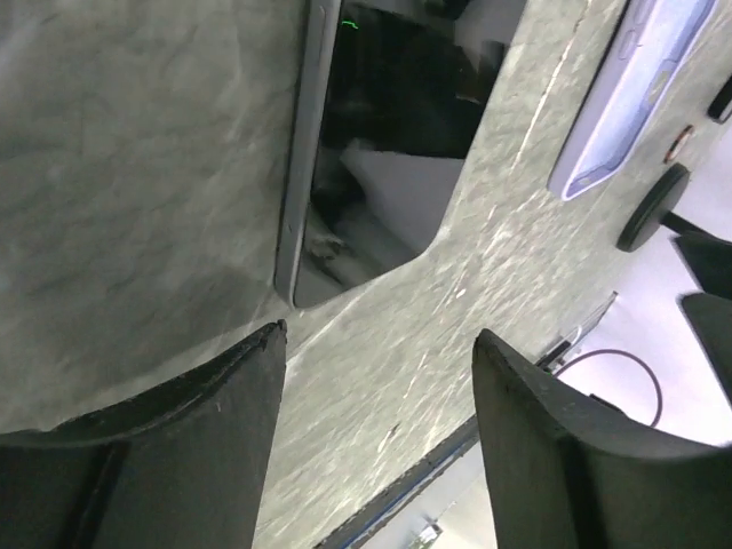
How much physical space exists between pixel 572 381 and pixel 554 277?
2.069ft

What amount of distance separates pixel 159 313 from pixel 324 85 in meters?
0.069

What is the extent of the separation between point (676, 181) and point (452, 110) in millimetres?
449

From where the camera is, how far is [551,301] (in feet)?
1.537

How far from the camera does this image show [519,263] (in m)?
0.320

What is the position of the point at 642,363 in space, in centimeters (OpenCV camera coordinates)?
(49.5, 15.9, 84.7)

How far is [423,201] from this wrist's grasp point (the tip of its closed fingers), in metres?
0.056

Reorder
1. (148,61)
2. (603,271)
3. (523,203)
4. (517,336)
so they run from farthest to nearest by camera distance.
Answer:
(603,271), (517,336), (523,203), (148,61)

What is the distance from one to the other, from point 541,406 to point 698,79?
38.9 centimetres

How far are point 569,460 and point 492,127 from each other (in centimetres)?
14.6

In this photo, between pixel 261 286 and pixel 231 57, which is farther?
pixel 261 286

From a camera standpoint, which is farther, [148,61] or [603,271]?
[603,271]

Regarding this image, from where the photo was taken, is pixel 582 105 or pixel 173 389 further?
pixel 582 105

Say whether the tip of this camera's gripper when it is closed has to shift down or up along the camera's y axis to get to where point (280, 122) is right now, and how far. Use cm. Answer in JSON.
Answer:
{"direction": "up", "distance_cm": 5.4}

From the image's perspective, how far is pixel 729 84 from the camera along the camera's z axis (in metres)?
0.433

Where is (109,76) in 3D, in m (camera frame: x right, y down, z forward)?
(-0.043, -0.034, 0.086)

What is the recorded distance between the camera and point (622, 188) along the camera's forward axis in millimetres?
394

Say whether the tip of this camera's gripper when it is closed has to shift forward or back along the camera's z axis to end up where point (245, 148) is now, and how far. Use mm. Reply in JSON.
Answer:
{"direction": "back", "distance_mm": 35}

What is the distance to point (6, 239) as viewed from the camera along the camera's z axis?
9.1 centimetres

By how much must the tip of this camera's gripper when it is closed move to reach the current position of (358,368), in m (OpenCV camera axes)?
(-0.008, 0.027, 0.088)

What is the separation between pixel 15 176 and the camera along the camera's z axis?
8.6 cm

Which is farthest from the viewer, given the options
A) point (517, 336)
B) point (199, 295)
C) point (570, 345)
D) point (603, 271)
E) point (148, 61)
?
point (570, 345)

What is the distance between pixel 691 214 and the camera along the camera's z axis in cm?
71.5

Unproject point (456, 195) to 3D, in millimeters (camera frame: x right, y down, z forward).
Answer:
(37, -32, 197)

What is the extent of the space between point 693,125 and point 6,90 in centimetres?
53.0

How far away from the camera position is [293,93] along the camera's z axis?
0.374 feet

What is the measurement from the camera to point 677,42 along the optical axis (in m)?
0.247
